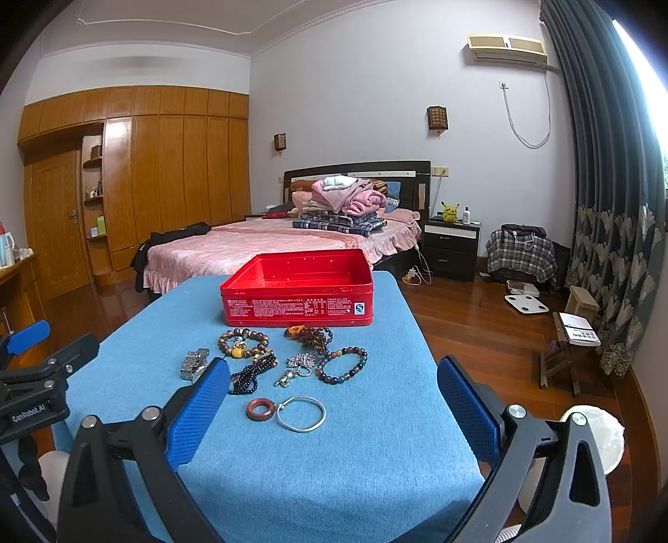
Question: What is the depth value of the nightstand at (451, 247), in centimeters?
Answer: Close to 194.1 centimeters.

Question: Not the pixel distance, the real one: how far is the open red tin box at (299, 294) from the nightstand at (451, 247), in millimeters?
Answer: Just about 1897 millimeters.

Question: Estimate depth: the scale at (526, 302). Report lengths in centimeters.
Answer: Maybe 147.6 centimeters.

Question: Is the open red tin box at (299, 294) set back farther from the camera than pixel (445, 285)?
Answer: no

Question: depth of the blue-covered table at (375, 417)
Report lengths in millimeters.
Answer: About 221 millimeters.

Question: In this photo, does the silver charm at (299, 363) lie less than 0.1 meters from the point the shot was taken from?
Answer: no

